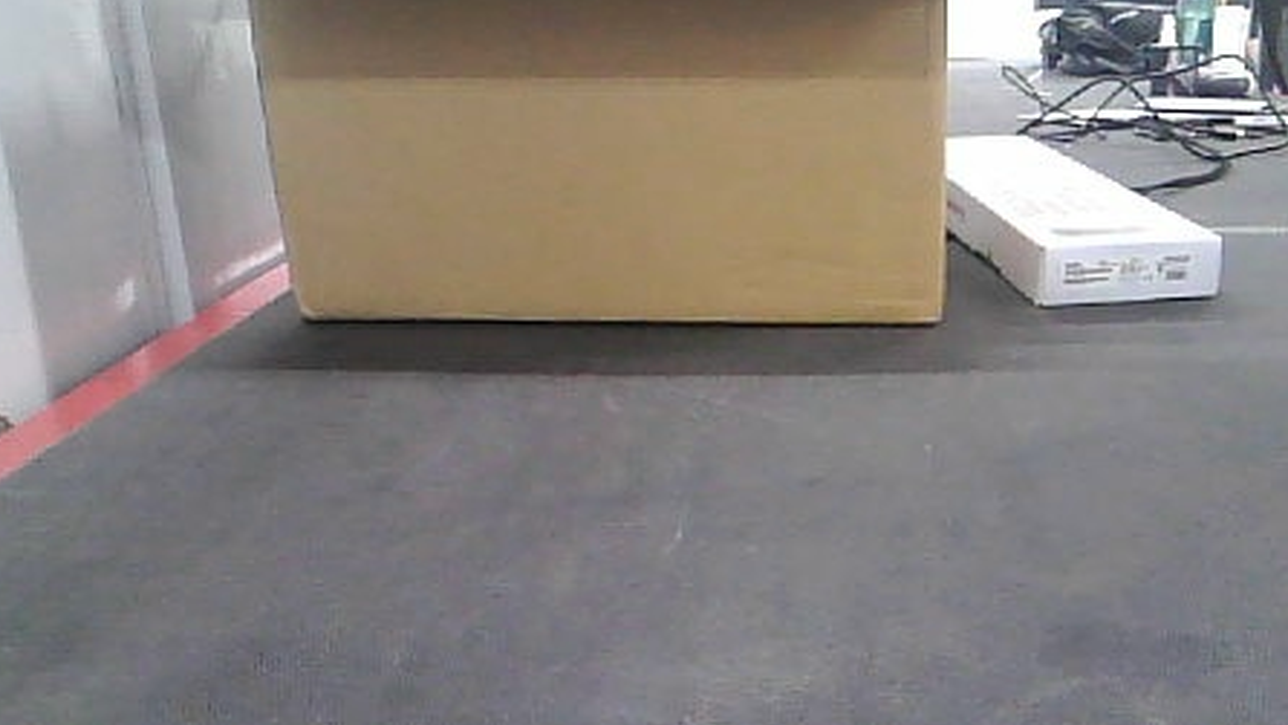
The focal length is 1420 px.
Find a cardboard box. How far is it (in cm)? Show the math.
Location: (521, 134)
Opposite edges: (268, 133), (941, 137)
Apparent size = sqrt((941 - 268)^2 + (137 - 133)^2) = 673 px
True size: about 44.3 cm
Distance = focal length * true size / apparent size = 1420 * 44.3 / 673 = 93.5 cm
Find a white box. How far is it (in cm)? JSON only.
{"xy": [1067, 235], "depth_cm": 106.7}
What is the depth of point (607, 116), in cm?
93.6
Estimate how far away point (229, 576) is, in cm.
60.9
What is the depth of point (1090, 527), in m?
0.655
